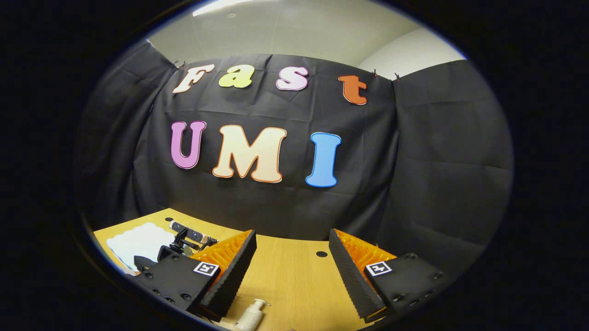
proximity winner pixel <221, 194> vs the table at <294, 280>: The table at <294, 280>
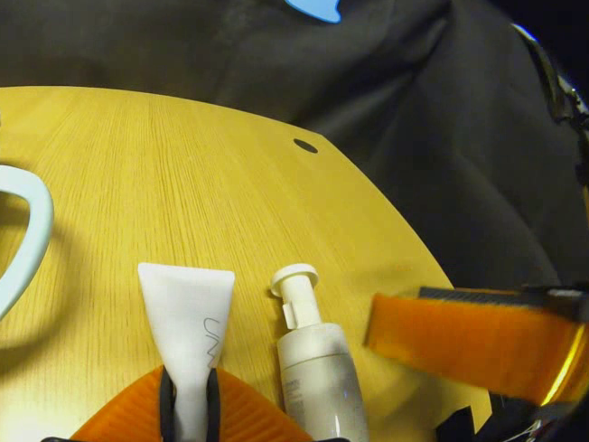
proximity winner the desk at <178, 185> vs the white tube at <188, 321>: The white tube
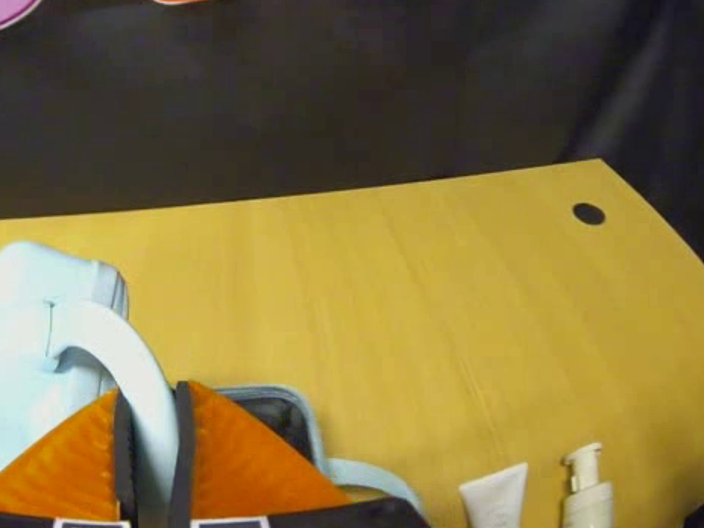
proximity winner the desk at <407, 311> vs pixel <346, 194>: The desk at <407, 311>
